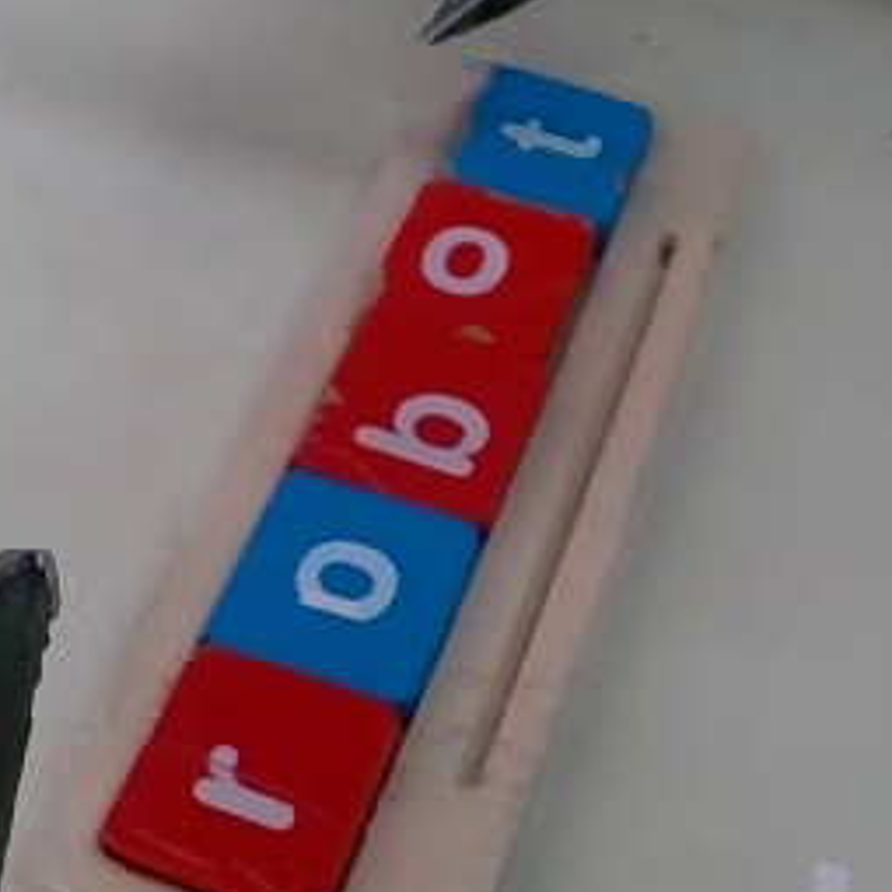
Is the pixel column number of the red block at (246, 799) lower than that of the image's centre column?
Answer:
yes
Which way do you tap the red tile at (425, 421), left or right in this view, to close the gap between it and the red block at (246, 799)?
Answer:
left
